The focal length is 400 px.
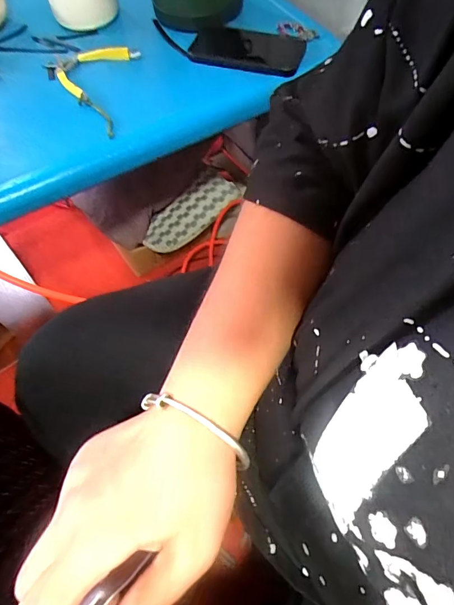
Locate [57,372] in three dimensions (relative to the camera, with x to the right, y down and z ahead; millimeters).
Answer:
(-154, 63, 365)

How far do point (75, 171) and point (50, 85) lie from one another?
191mm

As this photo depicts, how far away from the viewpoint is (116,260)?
105.5cm

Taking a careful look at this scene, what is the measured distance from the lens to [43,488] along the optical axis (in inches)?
20.29

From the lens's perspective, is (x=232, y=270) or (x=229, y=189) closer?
(x=232, y=270)

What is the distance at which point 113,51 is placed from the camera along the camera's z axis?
62.9 centimetres

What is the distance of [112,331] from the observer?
1.193 ft

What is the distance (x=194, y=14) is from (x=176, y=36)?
0.177 feet

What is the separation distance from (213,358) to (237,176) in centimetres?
114.4

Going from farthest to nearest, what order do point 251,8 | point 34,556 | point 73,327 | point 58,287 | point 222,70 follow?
point 58,287 > point 251,8 > point 222,70 > point 73,327 > point 34,556

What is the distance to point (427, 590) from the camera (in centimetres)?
16.1

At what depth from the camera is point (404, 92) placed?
173mm

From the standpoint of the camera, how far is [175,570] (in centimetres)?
18.7

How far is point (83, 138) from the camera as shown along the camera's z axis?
1.733ft

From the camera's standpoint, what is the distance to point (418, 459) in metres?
0.15

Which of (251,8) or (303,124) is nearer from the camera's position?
(303,124)

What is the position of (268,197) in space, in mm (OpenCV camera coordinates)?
(27, -67, 256)

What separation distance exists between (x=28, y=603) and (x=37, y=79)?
670 mm

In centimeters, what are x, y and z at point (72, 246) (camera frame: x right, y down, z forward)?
(-43.5, -15.7, 113.5)

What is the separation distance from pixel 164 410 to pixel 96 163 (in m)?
0.41

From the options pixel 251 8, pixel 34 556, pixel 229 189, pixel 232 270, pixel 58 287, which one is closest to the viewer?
pixel 34 556

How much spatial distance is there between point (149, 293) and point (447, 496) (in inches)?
11.98

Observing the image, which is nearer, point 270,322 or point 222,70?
point 270,322
